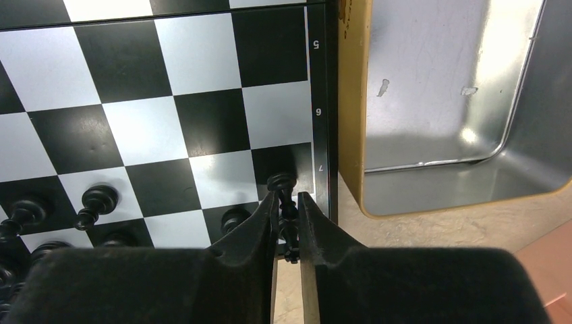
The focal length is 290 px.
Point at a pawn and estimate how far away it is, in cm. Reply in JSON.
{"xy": [100, 198], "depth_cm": 14.4}
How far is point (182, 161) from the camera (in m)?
0.148
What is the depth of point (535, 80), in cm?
16.3
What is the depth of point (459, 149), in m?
0.186
